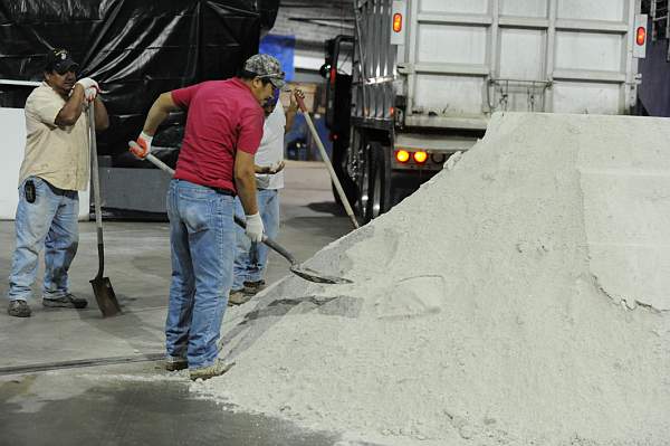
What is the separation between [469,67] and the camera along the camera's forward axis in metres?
10.3

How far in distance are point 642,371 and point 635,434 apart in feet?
1.36

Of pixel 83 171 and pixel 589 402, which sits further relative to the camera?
pixel 83 171

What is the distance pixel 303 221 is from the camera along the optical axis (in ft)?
48.3

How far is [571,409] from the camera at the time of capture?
5.00 m

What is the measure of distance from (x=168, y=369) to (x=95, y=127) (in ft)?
8.56

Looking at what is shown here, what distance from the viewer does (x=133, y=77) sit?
12.9 meters

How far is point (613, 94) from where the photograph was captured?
10.6 metres

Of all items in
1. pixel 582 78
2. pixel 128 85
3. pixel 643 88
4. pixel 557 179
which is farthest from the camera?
pixel 643 88

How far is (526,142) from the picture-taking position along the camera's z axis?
6934 millimetres

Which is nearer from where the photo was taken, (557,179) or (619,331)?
(619,331)

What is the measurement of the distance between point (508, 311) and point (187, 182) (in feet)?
6.04

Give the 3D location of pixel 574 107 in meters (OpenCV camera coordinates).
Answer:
(2.40, -1.15, 10.54)

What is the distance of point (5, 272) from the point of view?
9.25 m

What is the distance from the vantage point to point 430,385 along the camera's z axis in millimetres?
5203

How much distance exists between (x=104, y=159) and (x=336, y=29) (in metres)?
22.0

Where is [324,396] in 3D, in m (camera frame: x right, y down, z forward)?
(-0.05, 0.87, 5.28)

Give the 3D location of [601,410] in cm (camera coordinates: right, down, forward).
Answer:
(127, 89, 500)

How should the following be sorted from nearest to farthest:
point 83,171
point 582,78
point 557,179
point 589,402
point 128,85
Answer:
point 589,402, point 557,179, point 83,171, point 582,78, point 128,85

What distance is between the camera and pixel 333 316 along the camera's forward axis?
232 inches

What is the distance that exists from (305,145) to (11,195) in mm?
21623

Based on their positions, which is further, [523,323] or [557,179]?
[557,179]

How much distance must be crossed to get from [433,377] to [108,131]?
852 centimetres
